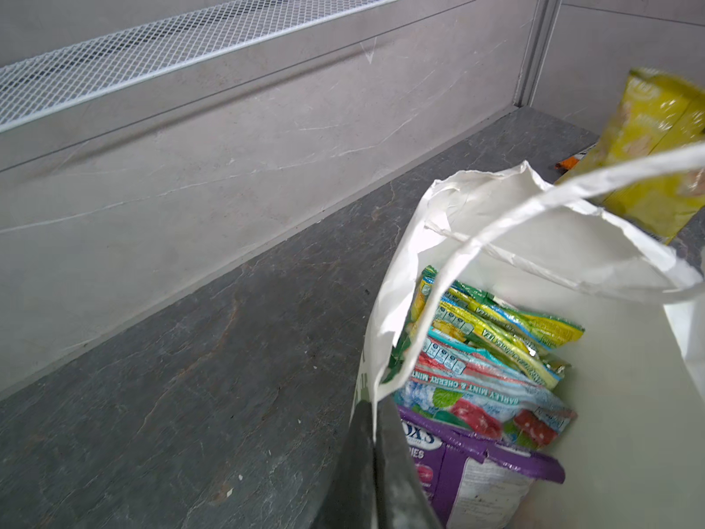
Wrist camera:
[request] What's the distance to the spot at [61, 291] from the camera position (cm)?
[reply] 42.3 centimetres
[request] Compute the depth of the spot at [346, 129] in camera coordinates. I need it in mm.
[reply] 504 millimetres
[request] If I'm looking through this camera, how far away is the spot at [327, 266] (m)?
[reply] 0.477 metres
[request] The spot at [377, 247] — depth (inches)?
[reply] 19.1 inches
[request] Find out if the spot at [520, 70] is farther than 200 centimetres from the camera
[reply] no
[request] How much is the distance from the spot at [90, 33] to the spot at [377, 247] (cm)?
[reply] 39.2 centimetres
